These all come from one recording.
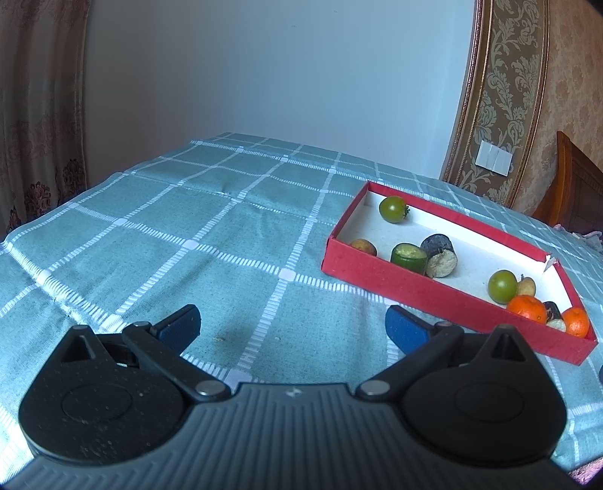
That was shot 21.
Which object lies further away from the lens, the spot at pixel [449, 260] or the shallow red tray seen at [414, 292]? the spot at pixel [449, 260]
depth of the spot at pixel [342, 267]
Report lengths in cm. 22.3 cm
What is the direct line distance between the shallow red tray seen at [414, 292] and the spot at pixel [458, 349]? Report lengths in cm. 13.1 cm
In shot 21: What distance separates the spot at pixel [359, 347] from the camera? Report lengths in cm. 17.4 cm
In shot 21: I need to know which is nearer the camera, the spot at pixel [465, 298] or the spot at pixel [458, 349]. the spot at pixel [458, 349]
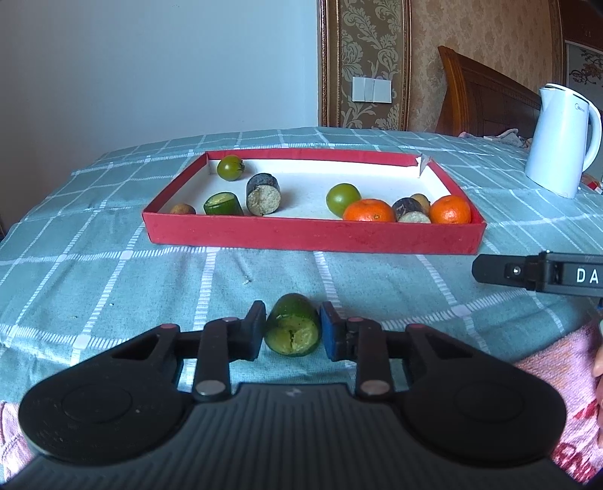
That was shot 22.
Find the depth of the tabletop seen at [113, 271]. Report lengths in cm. 21.5 cm
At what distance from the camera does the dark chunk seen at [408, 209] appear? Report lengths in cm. 23.1 cm
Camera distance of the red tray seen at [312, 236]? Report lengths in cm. 22.6 cm
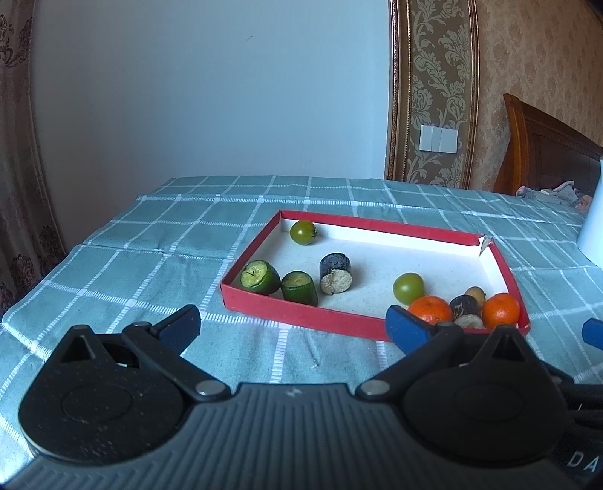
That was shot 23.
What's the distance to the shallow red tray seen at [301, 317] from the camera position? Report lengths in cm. 25.0 cm
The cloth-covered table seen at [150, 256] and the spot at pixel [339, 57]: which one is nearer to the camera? the cloth-covered table seen at [150, 256]
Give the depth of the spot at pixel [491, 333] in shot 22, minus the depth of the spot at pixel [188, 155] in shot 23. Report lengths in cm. -67.6 cm
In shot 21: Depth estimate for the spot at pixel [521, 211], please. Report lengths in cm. 94.7 cm
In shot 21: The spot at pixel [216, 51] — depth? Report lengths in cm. 67.5 cm
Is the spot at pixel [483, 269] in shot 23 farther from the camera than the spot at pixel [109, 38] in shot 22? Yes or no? no
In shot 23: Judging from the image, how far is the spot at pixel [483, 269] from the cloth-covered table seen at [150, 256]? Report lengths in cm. 47.3 cm
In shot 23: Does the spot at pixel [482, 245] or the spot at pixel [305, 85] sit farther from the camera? the spot at pixel [305, 85]
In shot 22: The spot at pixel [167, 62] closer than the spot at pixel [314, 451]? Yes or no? no
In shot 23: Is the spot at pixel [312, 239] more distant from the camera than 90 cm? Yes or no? no
